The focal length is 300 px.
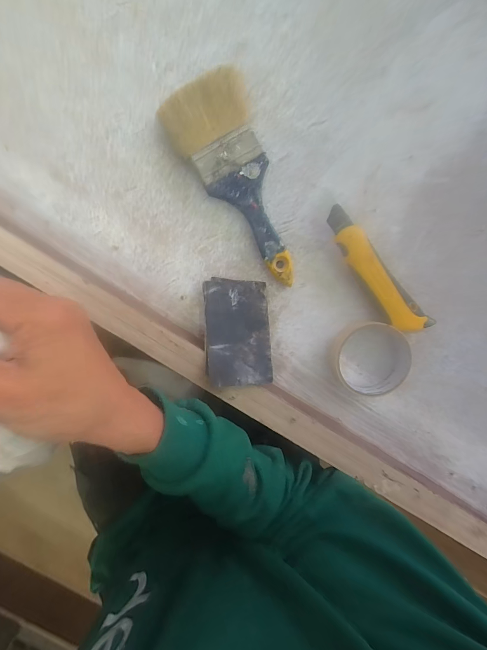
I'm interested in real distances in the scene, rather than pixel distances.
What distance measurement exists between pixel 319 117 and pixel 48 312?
32.5 centimetres

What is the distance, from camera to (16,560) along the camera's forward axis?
2.536 feet

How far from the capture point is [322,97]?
320mm

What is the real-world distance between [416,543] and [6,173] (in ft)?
1.787

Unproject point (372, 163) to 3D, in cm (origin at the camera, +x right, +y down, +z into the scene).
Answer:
(14.0, -17.6, 32.8)

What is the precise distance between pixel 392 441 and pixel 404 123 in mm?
367

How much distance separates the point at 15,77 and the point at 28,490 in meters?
0.857

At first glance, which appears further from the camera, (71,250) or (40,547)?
(40,547)

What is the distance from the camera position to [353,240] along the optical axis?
315mm

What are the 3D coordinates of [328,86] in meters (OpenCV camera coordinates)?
(0.090, -0.251, 0.319)

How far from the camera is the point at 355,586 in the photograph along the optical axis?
245mm

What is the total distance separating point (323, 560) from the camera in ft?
0.852

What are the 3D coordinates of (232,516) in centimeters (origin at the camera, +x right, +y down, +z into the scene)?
(-1.0, 17.2, 27.2)

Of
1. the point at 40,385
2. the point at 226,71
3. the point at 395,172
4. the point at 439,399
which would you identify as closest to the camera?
the point at 40,385

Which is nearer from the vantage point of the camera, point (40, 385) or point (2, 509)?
point (40, 385)

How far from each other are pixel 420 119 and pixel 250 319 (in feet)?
0.916

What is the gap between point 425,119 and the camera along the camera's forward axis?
0.322 metres

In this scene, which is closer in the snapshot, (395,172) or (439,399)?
(395,172)

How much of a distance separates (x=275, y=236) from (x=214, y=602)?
334 millimetres

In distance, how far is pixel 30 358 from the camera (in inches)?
6.30

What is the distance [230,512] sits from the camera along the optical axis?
10.62 inches

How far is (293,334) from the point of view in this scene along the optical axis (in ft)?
1.175

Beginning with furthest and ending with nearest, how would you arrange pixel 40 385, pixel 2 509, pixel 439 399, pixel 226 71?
pixel 2 509
pixel 439 399
pixel 226 71
pixel 40 385
